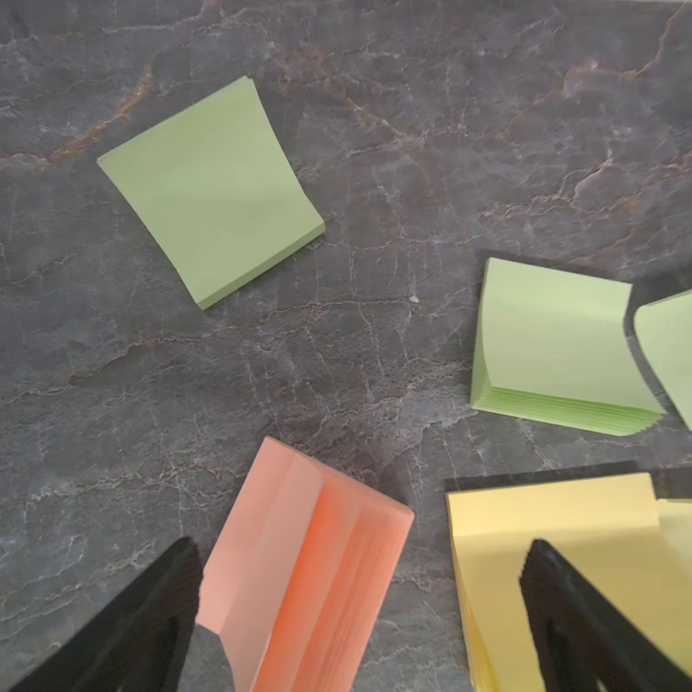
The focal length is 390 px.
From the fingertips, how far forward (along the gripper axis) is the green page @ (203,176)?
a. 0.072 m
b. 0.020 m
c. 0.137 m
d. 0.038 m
c
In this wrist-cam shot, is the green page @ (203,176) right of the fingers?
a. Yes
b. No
b
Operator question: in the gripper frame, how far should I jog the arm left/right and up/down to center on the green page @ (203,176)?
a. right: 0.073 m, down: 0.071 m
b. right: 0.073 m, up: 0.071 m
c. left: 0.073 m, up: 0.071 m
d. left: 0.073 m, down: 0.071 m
c
